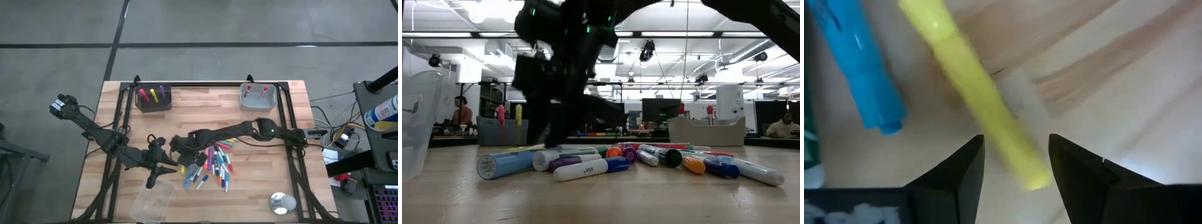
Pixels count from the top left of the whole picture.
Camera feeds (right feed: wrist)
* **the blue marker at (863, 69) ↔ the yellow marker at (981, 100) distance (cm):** 5
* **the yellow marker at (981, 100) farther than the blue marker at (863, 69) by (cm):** 3
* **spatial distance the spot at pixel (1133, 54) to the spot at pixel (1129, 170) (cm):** 11
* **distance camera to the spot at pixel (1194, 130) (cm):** 18
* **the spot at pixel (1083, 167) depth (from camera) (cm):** 7
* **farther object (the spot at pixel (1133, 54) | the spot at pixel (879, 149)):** spot at pixel (1133, 54)
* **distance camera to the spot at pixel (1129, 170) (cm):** 7
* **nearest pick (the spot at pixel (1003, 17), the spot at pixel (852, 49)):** spot at pixel (852, 49)
